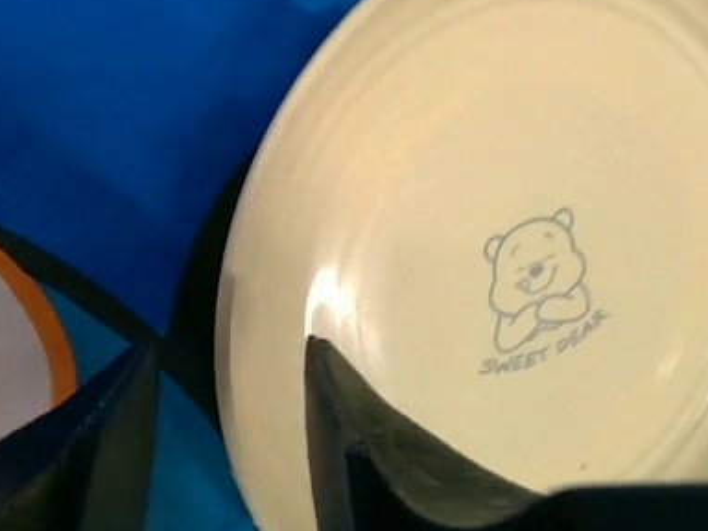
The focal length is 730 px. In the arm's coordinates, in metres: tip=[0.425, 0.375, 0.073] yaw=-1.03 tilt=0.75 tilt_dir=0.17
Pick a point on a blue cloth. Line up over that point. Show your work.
Blue cloth: at (41, 21)
Spot straight below the gripper: (212, 334)
Error right in the picture ≈ -0.032 m
Error up in the picture ≈ 0.068 m
Picture right, in the arm's axes = (cos(yaw), sin(yaw)) = (cos(-1.03), sin(-1.03)) = (0.515, -0.857)
Picture up, in the arm's axes = (-sin(yaw), cos(yaw)) = (0.857, 0.515)
Move = error right * picture right + error up * picture up = -0.032 * (0.515, -0.857) + 0.068 * (0.857, 0.515) = (0.042, 0.062) m
New position = tip + move = (0.425, 0.375) + (0.042, 0.062) = (0.467, 0.437) m
Distance to move = sqrt(0.042^2 + 0.062^2) = 0.075 m
Already lined up (within 0.02 m)? 0.075 >= 0.02, so no
